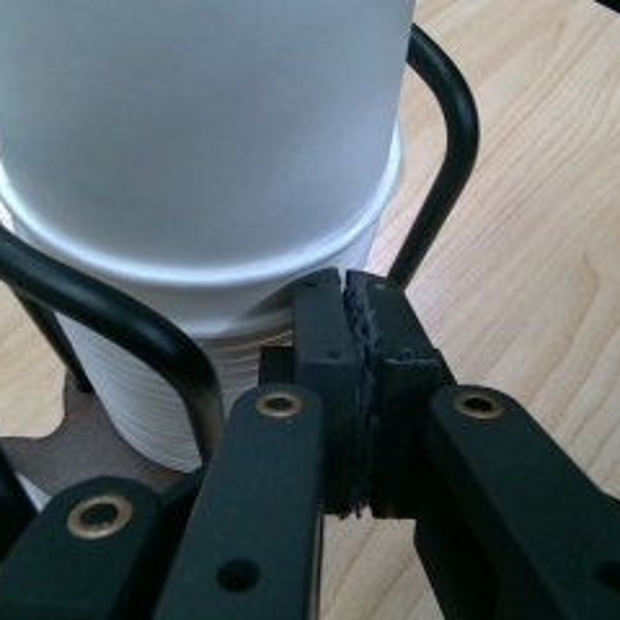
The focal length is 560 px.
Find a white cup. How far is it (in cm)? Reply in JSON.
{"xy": [192, 117], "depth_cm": 6.3}
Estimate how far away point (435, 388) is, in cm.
7.7
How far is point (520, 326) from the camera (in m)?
0.232
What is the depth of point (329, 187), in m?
0.078
